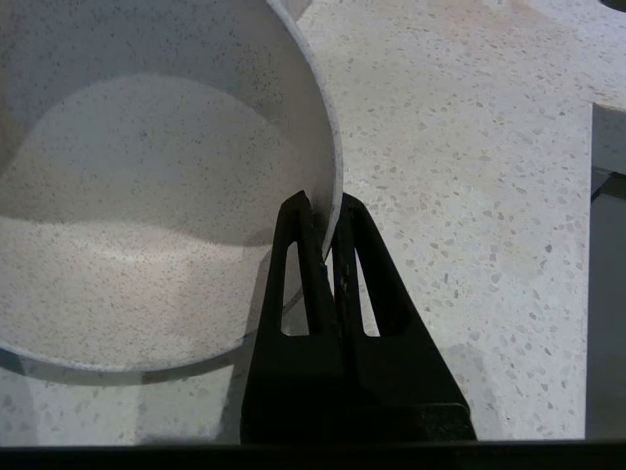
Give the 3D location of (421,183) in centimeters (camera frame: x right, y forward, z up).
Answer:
(4.8, 19.1, 2.3)

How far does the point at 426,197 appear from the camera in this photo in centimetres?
18.7

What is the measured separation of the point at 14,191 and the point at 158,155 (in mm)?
52

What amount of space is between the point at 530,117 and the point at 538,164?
32 millimetres

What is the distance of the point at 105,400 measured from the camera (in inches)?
5.01

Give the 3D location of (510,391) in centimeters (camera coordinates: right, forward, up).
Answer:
(6.5, 14.4, -5.2)

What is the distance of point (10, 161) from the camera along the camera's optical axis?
0.14m

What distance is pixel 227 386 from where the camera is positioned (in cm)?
13.2

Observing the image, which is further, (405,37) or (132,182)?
(405,37)

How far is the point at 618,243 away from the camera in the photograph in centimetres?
30.3

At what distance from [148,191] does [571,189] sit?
182mm

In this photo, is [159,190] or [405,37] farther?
[405,37]

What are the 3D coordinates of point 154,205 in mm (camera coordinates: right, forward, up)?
(-62, 161, 11)

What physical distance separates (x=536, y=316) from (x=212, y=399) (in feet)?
0.39

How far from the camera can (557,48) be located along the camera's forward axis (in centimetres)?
25.1

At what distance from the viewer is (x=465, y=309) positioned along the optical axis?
0.16m

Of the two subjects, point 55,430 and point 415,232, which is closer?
point 55,430

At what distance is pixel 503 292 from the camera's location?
164 millimetres

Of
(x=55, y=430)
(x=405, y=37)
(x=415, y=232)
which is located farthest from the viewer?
(x=405, y=37)

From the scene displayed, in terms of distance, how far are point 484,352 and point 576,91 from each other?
6.38 inches

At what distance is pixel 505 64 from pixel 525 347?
164mm

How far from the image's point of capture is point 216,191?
0.16 m

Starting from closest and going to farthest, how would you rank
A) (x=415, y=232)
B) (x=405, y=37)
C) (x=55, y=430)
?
(x=55, y=430) < (x=415, y=232) < (x=405, y=37)
